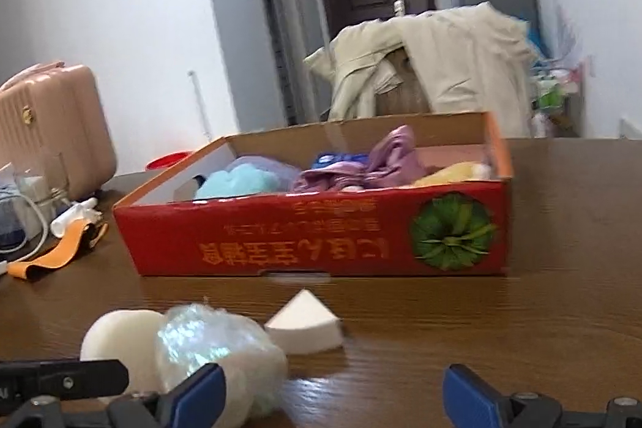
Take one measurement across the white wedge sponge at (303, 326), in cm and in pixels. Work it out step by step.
Real size ~ 3.8 cm
Edge pixels: (284, 306), (326, 351)
Apparent size = sqrt((326 - 284)**2 + (351 - 306)**2) = 62 px
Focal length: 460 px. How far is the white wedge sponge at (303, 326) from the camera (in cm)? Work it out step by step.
Depth = focal length * real size / apparent size = 460 * 3.8 / 62 = 28.2 cm
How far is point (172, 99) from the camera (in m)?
2.844
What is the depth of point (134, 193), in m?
0.397
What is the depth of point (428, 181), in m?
0.325
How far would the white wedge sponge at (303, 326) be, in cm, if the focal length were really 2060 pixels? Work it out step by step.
Depth = focal length * real size / apparent size = 2060 * 3.8 / 62 = 126.3 cm
